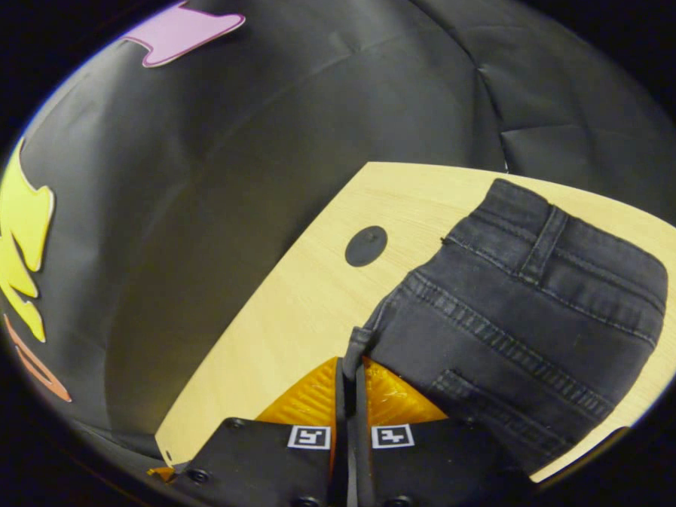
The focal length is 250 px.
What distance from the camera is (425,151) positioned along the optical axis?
1.298ft

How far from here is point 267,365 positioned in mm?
256

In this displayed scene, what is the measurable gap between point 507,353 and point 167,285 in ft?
1.231

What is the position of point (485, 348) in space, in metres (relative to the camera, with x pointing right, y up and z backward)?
(0.082, -0.060, -0.106)

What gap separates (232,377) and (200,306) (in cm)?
13.1

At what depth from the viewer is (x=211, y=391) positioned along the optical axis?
0.301 meters

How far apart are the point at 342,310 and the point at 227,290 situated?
20.4cm

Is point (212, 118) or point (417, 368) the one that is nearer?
point (417, 368)

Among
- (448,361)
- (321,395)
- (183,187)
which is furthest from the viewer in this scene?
(183,187)

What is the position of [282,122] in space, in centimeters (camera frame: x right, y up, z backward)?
(-7.9, 20.5, -28.2)

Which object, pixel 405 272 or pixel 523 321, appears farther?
pixel 405 272

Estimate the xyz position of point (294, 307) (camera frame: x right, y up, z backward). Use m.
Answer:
(-0.055, -0.076, -0.288)

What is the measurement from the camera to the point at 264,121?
0.268 m

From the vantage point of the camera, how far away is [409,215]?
255 mm

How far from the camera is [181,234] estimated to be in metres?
0.263

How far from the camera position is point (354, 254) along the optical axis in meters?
0.277

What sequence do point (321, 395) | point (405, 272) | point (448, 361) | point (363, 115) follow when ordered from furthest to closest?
point (363, 115) → point (405, 272) → point (448, 361) → point (321, 395)

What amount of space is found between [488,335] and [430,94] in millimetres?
452

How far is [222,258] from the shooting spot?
316mm

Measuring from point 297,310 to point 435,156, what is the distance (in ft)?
1.292

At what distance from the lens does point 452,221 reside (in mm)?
211

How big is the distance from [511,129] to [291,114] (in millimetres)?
516

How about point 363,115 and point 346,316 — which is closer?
point 346,316
